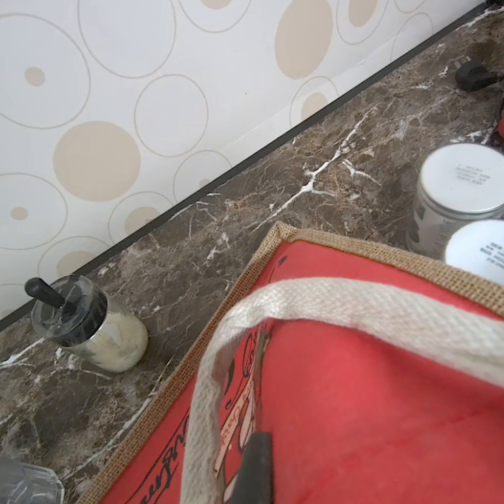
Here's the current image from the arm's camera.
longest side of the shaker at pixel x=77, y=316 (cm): 14.4
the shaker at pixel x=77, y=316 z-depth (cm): 31.7
